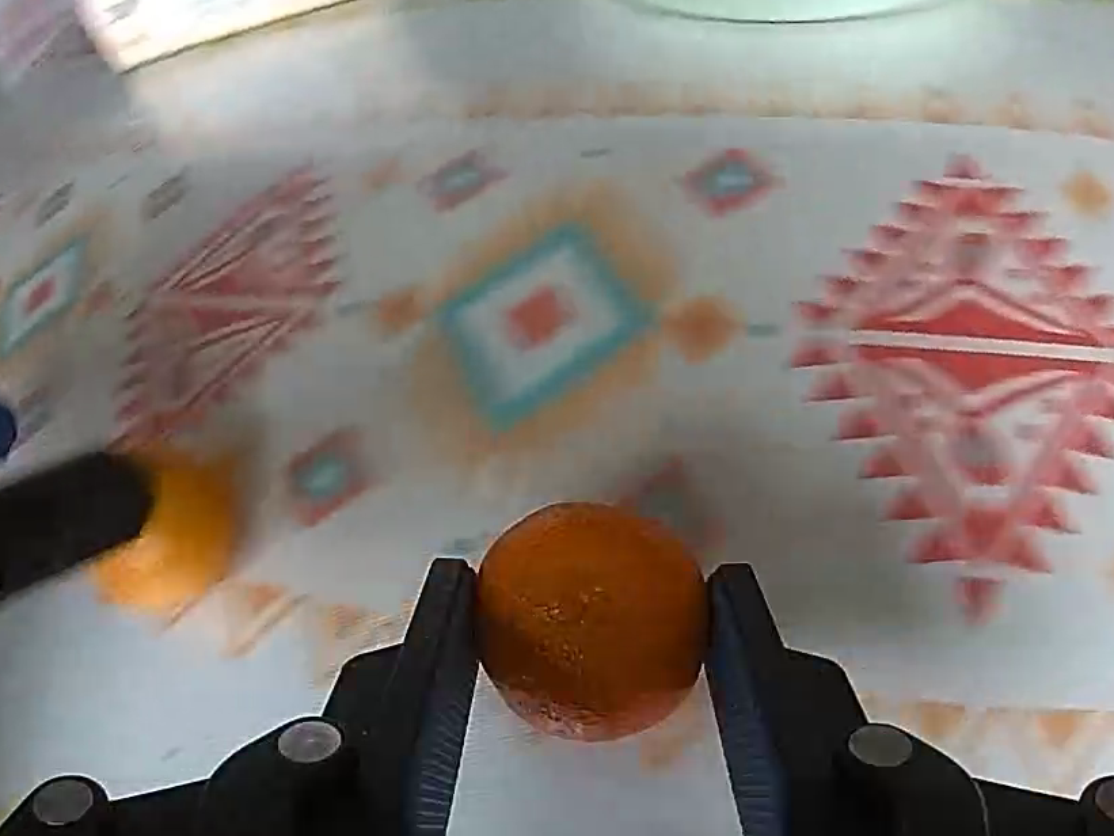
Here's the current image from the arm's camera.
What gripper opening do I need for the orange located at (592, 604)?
3.0 cm

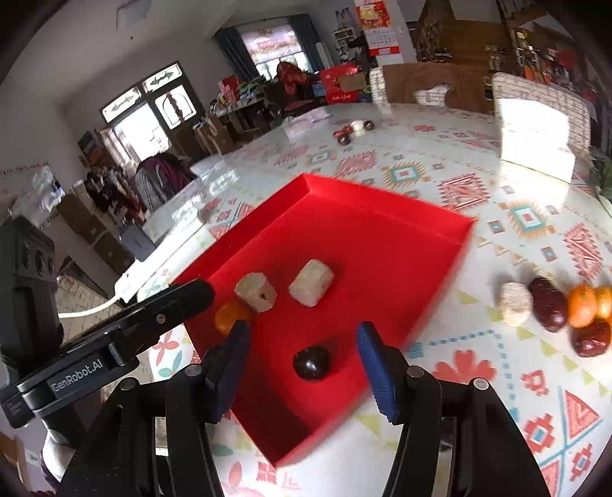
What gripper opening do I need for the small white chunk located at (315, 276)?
2.6 cm

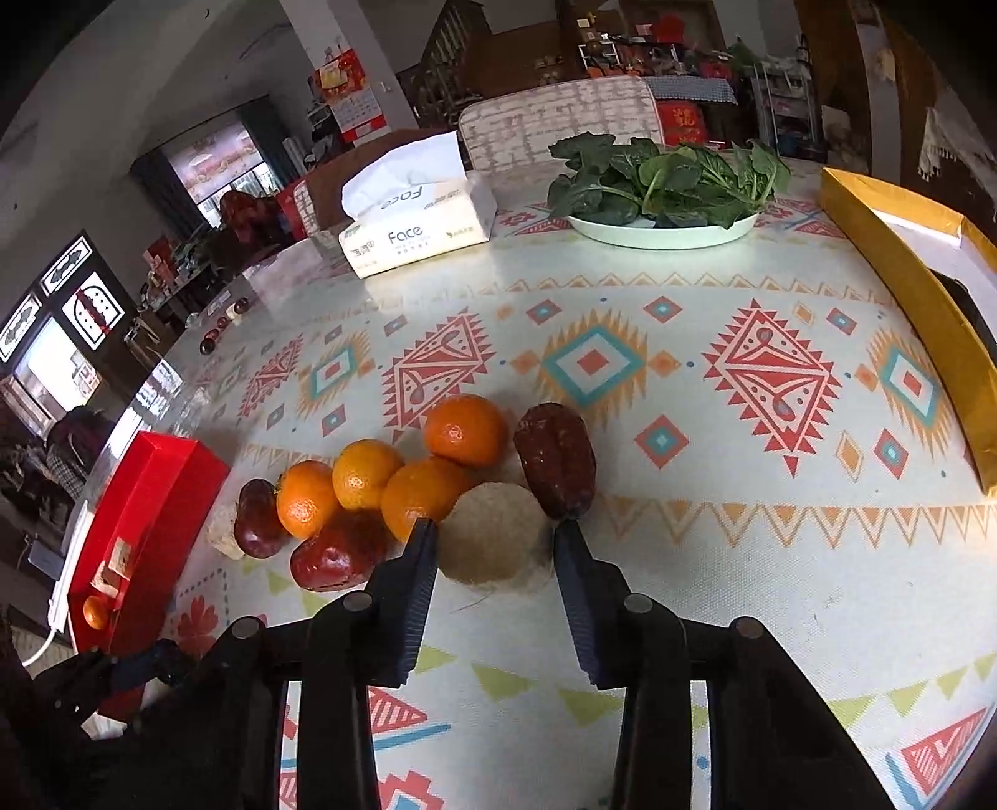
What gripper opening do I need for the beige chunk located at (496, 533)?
3.3 cm

